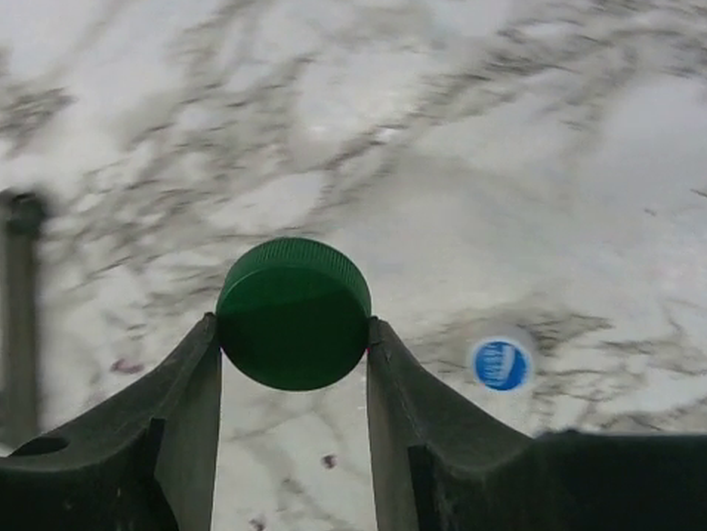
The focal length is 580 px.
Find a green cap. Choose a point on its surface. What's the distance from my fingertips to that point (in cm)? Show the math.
Where the fingertips would meet: pixel (301, 333), depth ≈ 14.9 cm
Green cap: pixel (293, 314), depth ≈ 14.6 cm
Ahead = object depth − fingertip depth = 14.6 − 14.9 = -0.3 cm
Right of the fingertips ≈ -0.2 cm
Down from the fingertips ≈ -0.5 cm
Straight-line distance = √(ahead² + right² + down²) = √((-0.3)² + (-0.2)² + (-0.5)²) = 0.6 cm
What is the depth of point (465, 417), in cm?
8.4
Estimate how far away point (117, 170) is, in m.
0.336
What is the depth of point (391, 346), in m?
0.121
